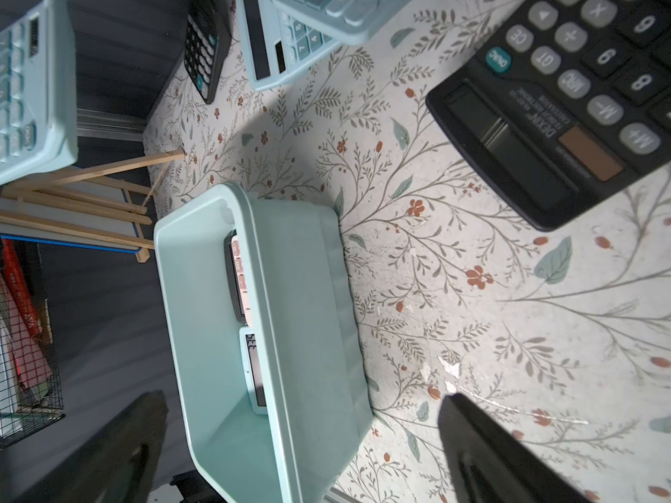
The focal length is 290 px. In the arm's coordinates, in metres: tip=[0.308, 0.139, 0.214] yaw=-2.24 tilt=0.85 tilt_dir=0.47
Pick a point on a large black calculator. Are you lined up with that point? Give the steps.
Large black calculator: pixel (567, 100)
Spot straight below the gripper: (489, 284)
Error right in the image ≈ 0.037 m
Error up in the image ≈ 0.120 m
Image right, in the arm's axes = (cos(yaw), sin(yaw)) = (cos(-2.24), sin(-2.24)) = (-0.620, -0.784)
Image up, in the arm's axes = (-sin(yaw), cos(yaw)) = (0.784, -0.620)
Move = error right * image right + error up * image up = 0.037 * (-0.620, -0.784) + 0.120 * (0.784, -0.620) = (0.071, -0.103) m
Goal = tip + move = (0.308, 0.139) + (0.071, -0.103) = (0.379, 0.036) m
Length of the move = sqrt(0.071^2 + (-0.103)^2) = 0.125 m
Lined up (within 0.02 m)? 0.125 >= 0.02, so no
